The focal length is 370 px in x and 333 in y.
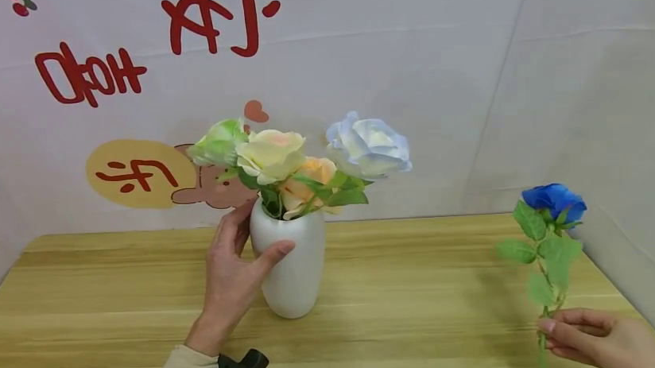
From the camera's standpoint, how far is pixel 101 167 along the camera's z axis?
56.6 cm

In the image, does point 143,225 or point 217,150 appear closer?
point 217,150

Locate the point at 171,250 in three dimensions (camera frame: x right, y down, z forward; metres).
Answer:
(-0.286, 0.138, 0.656)

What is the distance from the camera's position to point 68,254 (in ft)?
2.040

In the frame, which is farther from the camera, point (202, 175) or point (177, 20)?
point (202, 175)

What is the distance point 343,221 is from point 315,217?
0.314 m

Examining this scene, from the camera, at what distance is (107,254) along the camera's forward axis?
0.633m

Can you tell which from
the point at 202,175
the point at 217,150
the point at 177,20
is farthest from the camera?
the point at 202,175

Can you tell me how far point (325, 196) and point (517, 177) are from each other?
0.471 metres

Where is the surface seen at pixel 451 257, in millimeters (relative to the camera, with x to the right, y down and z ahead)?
(211, 141, 695)

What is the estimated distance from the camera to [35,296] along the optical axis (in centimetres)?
55.7

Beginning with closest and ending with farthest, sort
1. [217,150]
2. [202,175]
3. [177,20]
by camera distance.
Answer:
1. [217,150]
2. [177,20]
3. [202,175]

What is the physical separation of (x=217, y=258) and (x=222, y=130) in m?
0.158

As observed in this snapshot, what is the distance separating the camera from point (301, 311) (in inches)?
21.78

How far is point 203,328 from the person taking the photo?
0.385 metres

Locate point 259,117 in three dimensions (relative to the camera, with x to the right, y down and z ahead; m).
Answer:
(-0.100, -0.111, 0.546)

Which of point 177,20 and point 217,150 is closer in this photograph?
point 217,150

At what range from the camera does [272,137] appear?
15.16 inches

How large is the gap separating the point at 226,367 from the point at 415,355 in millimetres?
273

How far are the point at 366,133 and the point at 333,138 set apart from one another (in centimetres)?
2.9

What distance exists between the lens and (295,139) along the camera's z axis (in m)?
0.386

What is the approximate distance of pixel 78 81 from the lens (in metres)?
0.449

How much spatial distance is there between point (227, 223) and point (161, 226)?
0.341m
